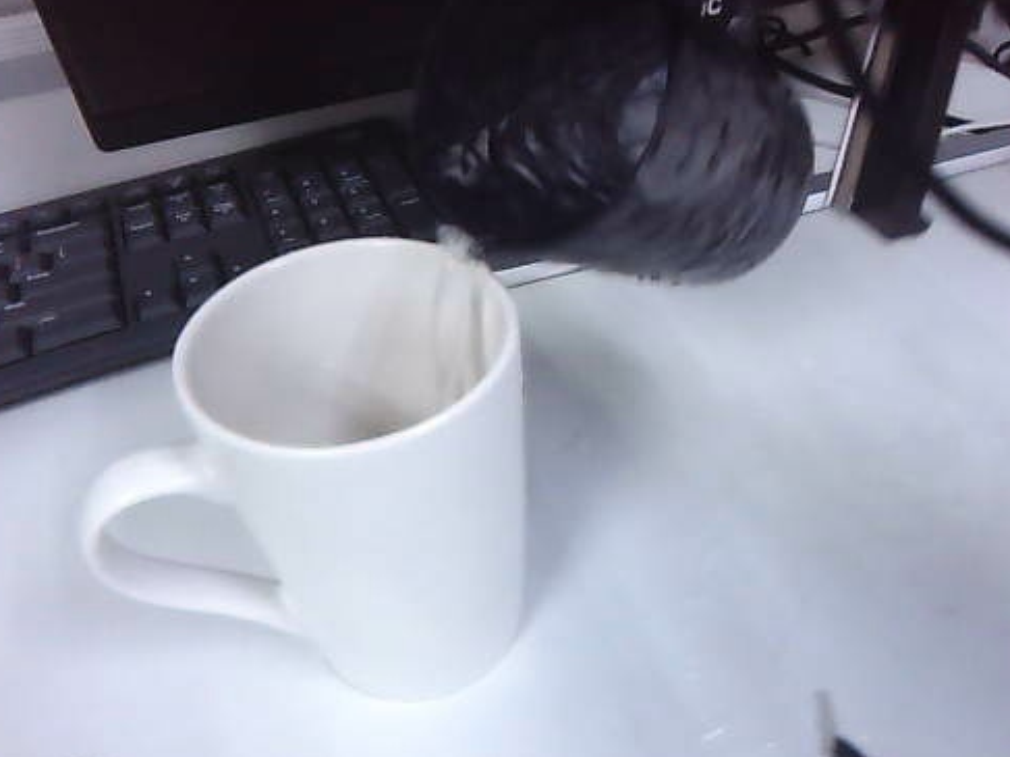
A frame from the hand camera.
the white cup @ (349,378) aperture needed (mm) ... 100
